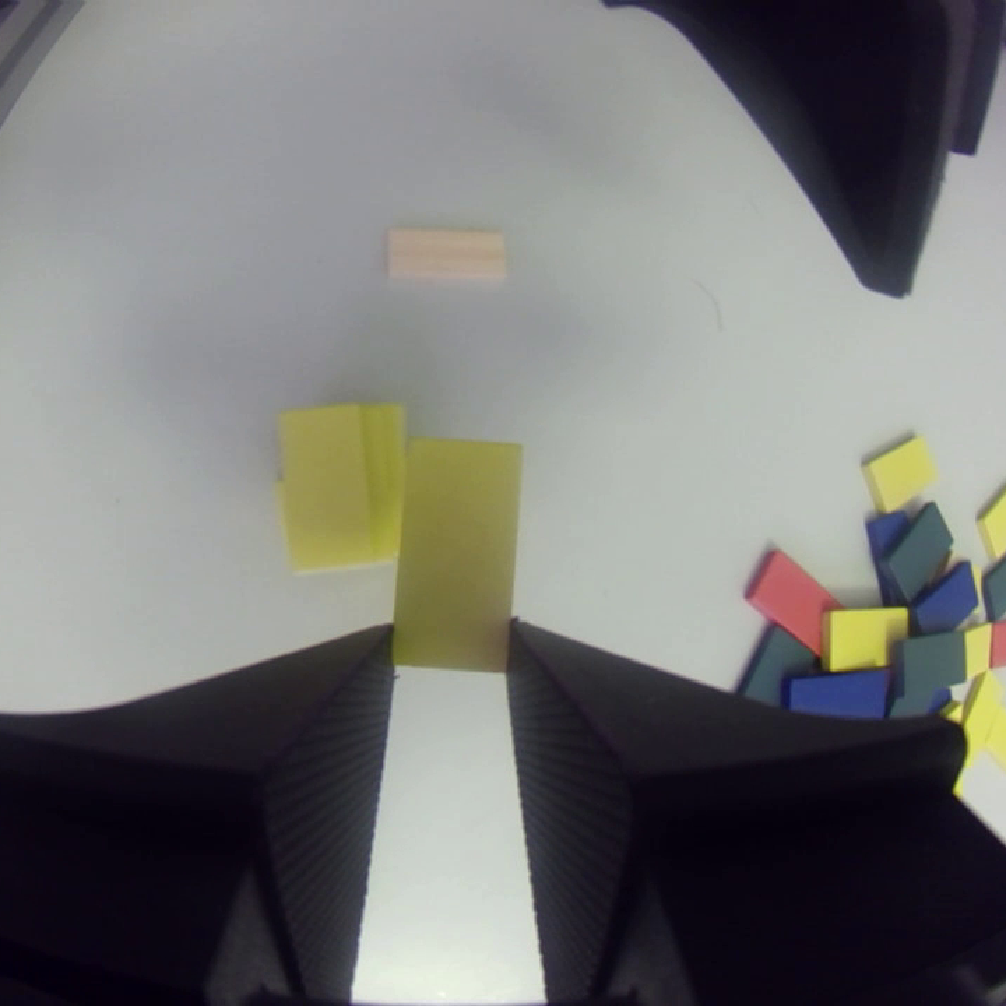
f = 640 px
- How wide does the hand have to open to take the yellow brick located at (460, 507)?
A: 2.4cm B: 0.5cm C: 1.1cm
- A
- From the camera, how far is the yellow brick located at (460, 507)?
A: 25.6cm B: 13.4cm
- B
